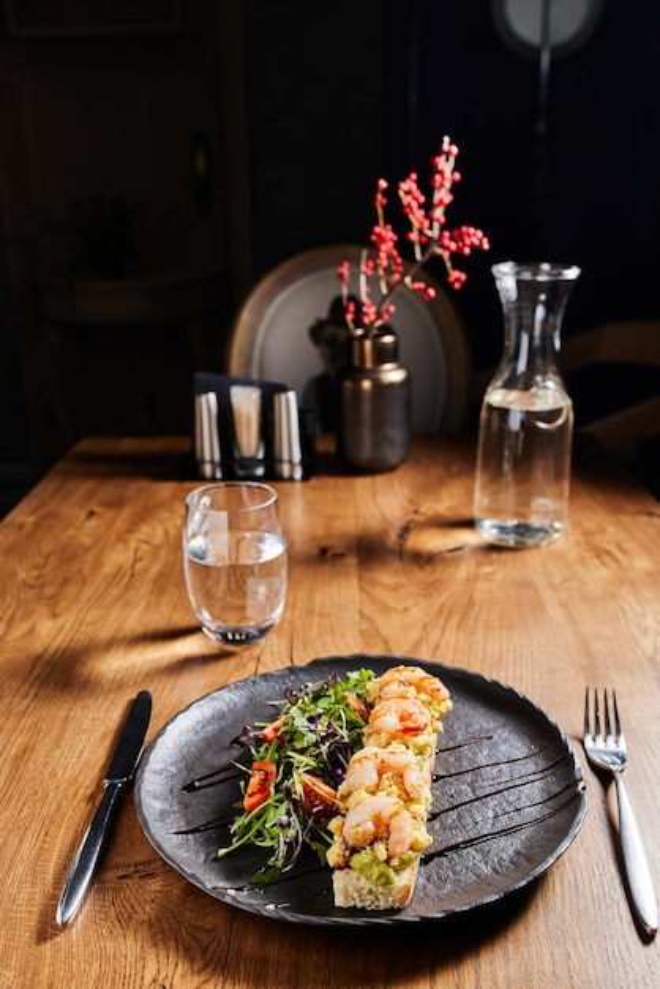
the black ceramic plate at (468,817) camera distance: 897 millimeters
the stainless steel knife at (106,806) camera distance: 915 millimeters
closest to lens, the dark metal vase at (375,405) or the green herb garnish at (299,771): The green herb garnish
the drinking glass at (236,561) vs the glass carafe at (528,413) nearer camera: The drinking glass
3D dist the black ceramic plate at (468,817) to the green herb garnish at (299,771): 105 millimeters
